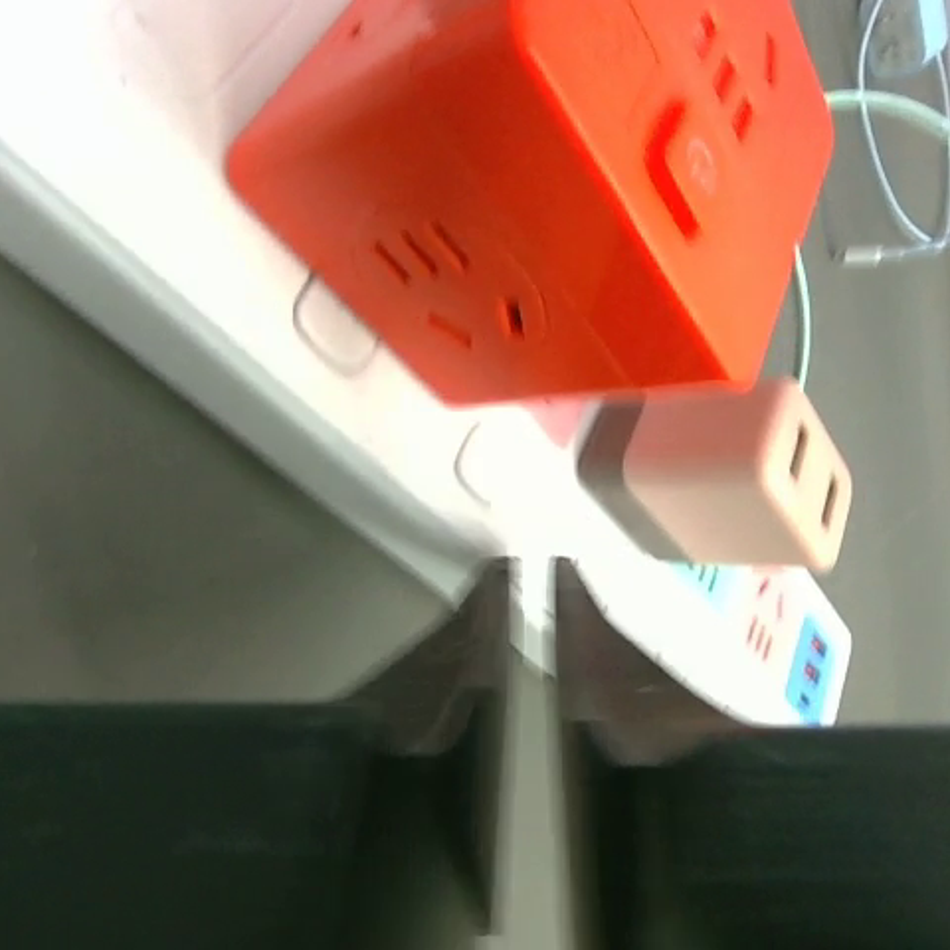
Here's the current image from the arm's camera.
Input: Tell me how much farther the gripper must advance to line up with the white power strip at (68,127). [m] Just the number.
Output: 0.015
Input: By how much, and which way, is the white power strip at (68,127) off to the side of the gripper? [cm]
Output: left by 6.0
